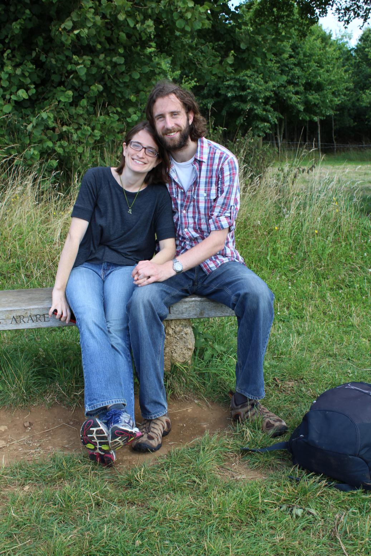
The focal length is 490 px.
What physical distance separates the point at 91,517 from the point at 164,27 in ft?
18.6

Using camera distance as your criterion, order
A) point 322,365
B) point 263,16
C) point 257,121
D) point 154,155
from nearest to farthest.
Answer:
point 154,155 < point 322,365 < point 263,16 < point 257,121

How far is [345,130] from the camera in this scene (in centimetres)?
3319

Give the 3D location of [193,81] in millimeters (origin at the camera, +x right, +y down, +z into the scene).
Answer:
(141, -3363, 8352)

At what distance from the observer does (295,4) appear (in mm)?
9648

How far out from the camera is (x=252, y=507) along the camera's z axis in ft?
6.84

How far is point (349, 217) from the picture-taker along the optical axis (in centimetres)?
541

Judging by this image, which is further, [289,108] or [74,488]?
[289,108]

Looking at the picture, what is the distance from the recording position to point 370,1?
10508 mm

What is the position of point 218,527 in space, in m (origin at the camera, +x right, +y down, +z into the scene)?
(0.13, 1.01, 1.97)

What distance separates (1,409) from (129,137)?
1.77m

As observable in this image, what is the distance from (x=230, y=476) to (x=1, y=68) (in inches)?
196

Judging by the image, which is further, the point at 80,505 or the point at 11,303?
the point at 11,303

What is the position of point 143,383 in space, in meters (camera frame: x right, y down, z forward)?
(-0.22, 0.55, 2.54)

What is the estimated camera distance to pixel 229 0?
239 inches

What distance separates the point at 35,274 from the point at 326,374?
2.58m

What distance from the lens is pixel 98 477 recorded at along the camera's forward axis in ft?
7.45

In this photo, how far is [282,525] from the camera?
198 centimetres

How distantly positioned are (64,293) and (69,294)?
6cm

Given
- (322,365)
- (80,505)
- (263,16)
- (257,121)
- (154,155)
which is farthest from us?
(257,121)

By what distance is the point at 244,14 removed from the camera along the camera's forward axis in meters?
6.69

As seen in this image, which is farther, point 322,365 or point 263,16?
point 263,16

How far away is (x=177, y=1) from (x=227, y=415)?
13.3 feet
